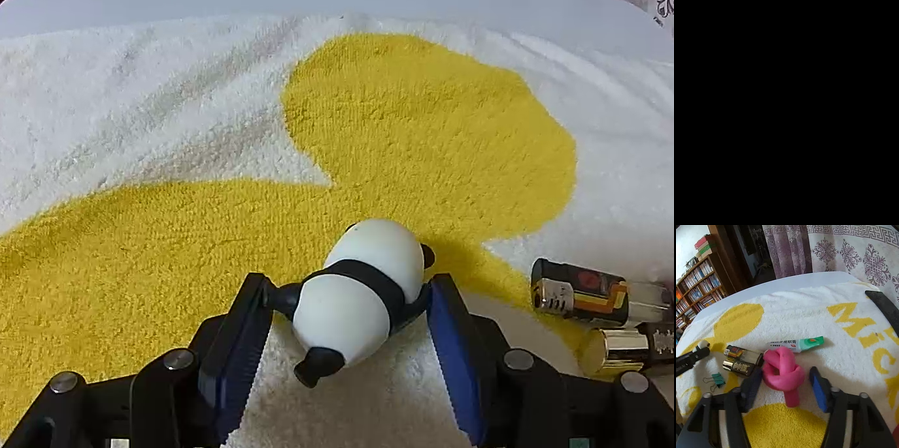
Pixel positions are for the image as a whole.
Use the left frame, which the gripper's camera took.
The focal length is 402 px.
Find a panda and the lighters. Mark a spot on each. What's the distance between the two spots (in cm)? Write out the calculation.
Panda: at (364, 298), depth ≈ 10.0 cm
Lighters: at (606, 298), depth ≈ 13.4 cm
Difference across the image ≈ 10.2 cm
Depth difference = 13.4 − 10.0 = 3.4 cm
Straight-line distance = √(difference across the image² + depth difference²) = √(10.2² + 3.4²) = 10.8 cm
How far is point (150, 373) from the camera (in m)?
0.066
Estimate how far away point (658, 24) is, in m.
0.395
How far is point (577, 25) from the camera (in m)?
0.315
